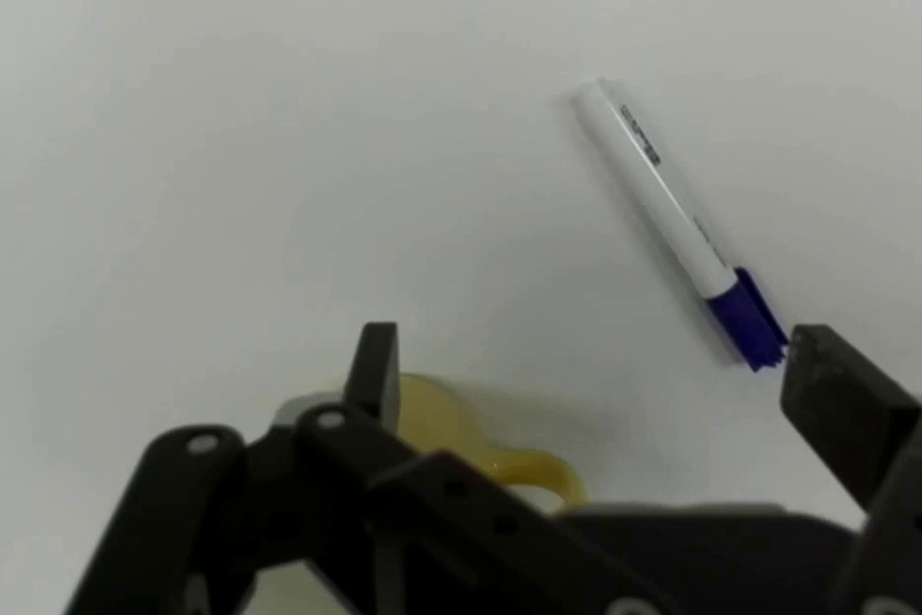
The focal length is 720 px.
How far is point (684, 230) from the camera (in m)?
0.28
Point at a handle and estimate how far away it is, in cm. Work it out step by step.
Pixel: (533, 468)
Edge pixels: (496, 456), (585, 492)
Apparent span = sqrt((585 - 496)^2 + (492 - 456)^2) = 96 px
Physical span: about 3.7 cm
Depth = focal length * physical span / apparent span = 720 * 3.7 / 96 = 27.8 cm
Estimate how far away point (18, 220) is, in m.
0.29
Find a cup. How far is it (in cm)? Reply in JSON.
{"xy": [437, 419], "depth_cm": 28.3}
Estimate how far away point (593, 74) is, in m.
0.27
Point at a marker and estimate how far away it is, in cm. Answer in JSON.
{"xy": [726, 283], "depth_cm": 28.5}
